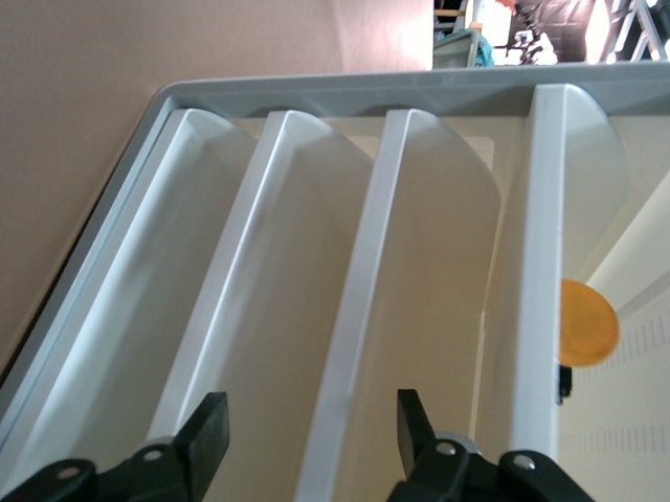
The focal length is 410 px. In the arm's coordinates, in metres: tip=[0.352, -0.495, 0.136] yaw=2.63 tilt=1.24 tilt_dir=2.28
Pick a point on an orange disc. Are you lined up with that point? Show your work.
Orange disc: at (589, 324)
Going straight down, the gripper lands at: (312, 408)
Offset right in the image ≈ 0.049 m
Offset up in the image ≈ 0.031 m
Image right, in the arm's axes = (cos(yaw), sin(yaw)) = (cos(2.63), sin(2.63)) = (-0.872, 0.490)
Image up, in the arm's axes = (-sin(yaw), cos(yaw)) = (-0.490, -0.872)
Move = offset right × image right + offset up × image up = 0.049 × (-0.872, 0.490) + 0.031 × (-0.490, -0.872) = (-0.058, -0.003) m
New position = tip + move = (0.352, -0.495) + (-0.058, -0.003) = (0.294, -0.498) m
Distance to move = √((-0.058)² + (-0.003)²) = 0.058 m
Lined up (within 0.02 m)? 0.058 ≥ 0.02, so no
